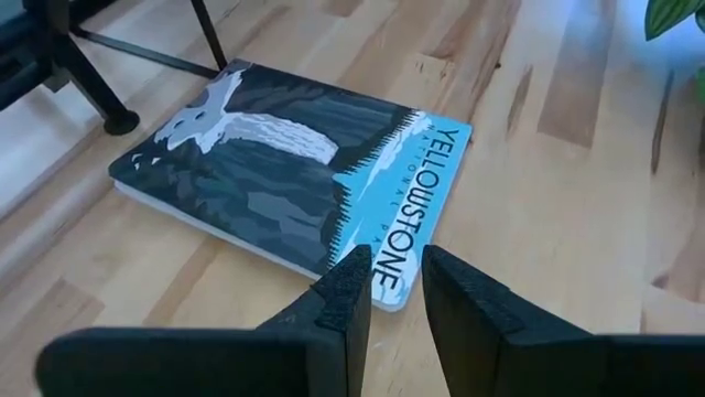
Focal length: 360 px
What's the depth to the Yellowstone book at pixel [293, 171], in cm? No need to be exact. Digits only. 24
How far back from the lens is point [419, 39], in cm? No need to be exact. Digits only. 37
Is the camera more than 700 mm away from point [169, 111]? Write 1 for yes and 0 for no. 0
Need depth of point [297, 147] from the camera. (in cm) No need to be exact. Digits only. 26
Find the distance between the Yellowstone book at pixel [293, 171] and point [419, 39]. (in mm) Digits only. 221
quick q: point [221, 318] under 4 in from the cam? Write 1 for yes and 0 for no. 0
